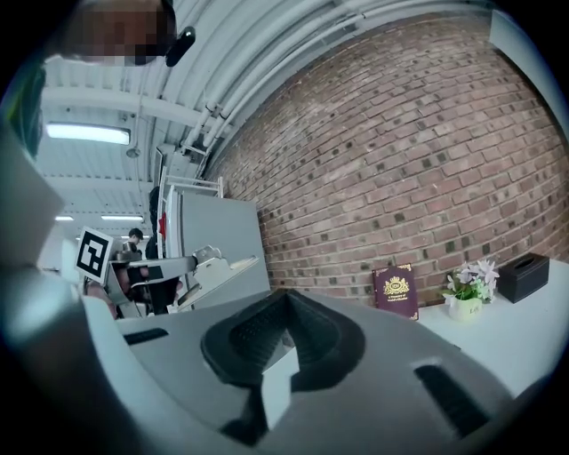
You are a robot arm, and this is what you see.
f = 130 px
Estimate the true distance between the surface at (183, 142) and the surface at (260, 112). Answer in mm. 1400 mm.
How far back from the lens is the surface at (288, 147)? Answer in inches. 33.6 in.
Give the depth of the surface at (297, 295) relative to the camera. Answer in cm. 9.5 cm.
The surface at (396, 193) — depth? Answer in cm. 46.9 cm.
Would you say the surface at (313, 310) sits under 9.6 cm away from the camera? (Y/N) Y.
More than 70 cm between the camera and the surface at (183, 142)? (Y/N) Y.
